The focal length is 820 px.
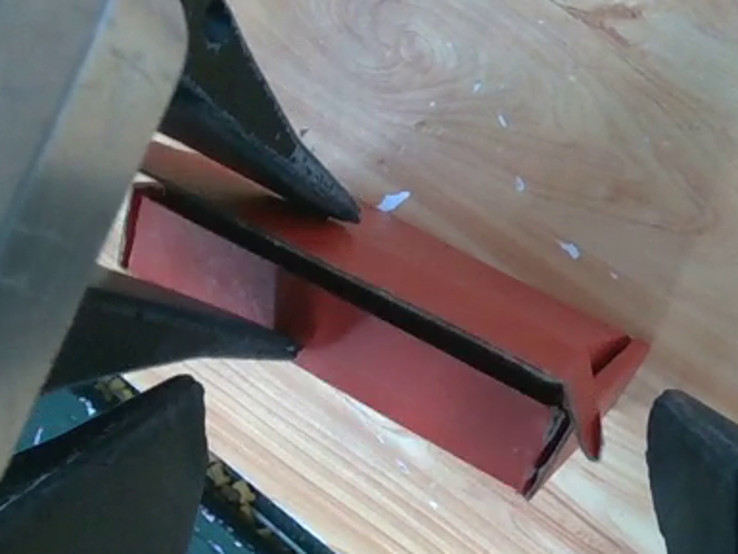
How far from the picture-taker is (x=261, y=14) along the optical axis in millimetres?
300

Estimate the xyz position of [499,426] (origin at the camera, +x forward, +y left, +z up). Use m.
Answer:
(0.178, -0.029, -0.033)

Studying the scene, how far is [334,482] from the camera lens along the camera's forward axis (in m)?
0.295

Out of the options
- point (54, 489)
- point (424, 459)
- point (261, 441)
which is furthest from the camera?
point (261, 441)

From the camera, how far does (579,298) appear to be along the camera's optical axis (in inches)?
9.88

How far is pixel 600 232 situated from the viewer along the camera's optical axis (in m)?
0.247

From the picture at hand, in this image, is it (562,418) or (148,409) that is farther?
(562,418)

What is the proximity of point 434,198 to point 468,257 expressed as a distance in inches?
0.99

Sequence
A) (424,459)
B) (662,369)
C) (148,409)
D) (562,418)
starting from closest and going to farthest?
(148,409) < (562,418) < (662,369) < (424,459)

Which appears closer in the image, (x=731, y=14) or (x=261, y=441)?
(x=731, y=14)

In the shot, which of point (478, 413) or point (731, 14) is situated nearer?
point (478, 413)

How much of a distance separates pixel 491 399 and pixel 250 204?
7.7cm

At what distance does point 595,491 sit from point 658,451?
0.126 metres

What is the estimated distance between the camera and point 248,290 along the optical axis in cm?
19.9

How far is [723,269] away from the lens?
0.231 metres

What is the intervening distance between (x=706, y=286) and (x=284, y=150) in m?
0.133

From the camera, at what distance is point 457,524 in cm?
27.3

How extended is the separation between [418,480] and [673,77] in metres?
0.154

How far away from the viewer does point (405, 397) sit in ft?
0.615

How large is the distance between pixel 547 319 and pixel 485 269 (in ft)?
0.123

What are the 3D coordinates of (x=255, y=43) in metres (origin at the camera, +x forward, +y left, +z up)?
(0.302, 0.039, 0.083)

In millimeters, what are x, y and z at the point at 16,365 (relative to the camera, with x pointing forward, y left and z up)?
(81, 33, -8)

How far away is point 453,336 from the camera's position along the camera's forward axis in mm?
180
